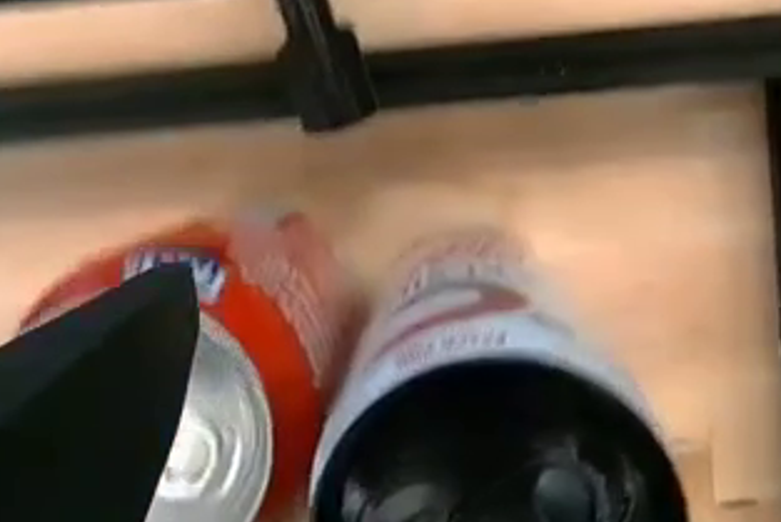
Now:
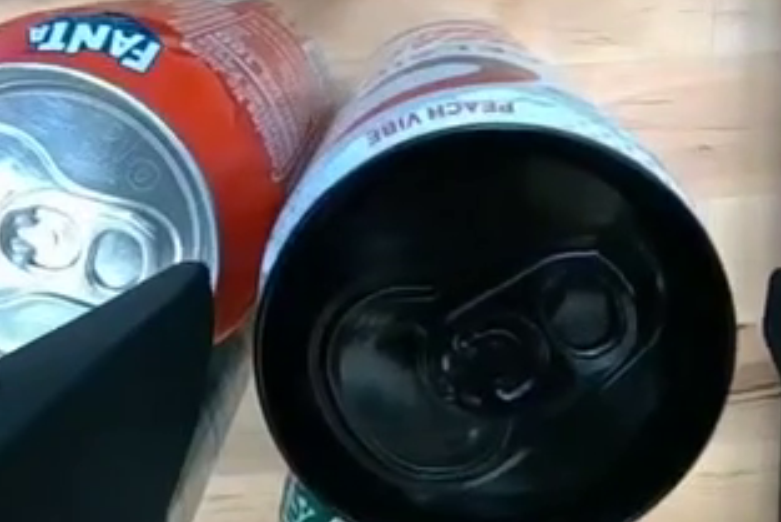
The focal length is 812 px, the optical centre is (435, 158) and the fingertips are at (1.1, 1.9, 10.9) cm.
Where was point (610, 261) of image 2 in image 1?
[588, 464]
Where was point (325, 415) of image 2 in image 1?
out of view
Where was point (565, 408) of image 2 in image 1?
out of view
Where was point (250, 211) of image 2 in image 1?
[299, 420]
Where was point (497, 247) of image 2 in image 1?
[497, 453]
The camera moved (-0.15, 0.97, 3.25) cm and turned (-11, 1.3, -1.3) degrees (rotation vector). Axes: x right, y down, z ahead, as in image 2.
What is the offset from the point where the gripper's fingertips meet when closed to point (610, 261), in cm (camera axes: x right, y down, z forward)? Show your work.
Same point in image 1: (588, 464)
Lens distortion: small
Without the rotation = (588, 464) rotated by (11, -1.3, 1.3) degrees = (557, 298)
Shift in x = 557 - 610 = -53 px
Pixels from centre = 557 - 435 = 122 px
Depth = (focal length * move right - pixels from centre * move ahead) / shift = (812 * (-0.15) - 122 * 3.25) / (-53) = (-121.8 - 396.5) / (-53) = -518.3 / (-53) = 9.8 cm
Right of the camera = (x - centre x) * depth / focal length = (610 - 435) * 9.8 / 812 = 2.1 cm
Down from the camera = (y - centre y) * depth / focal length = (261 - 158) * 9.8 / 812 = 1.2 cm
From the fingertips = (right, down, depth) - fingertips = (2.1, 1.2, 9.8) - (1.1, 1.9, 10.9) = (1.0, -0.7, -1.1) cm
Between the fingers? yes
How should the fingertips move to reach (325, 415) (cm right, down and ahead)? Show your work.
Same point in image 1: out of view, so can't triangulate
Depth by eye: about 9.4 cm
Right of the camera = (x - centre x) * depth / focal length = (325 - 435) * 9.4 / 812 = -1.3 cm
Down from the camera = (y - centre y) * depth / focal length = (415 - 158) * 9.4 / 812 = 3.0 cm
From the fingertips = (right, down, depth) - fingertips = (-1.3, 3.0, 9.4) - (1.1, 1.9, 10.9) = (-2.4, 1.1, -1.5) cm
Between the fingers? maybe
